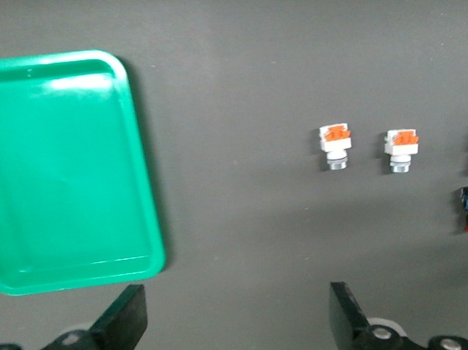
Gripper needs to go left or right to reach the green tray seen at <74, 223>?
left

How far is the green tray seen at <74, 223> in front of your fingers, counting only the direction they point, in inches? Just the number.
13.0

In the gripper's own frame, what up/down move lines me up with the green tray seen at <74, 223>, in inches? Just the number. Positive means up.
-1.2

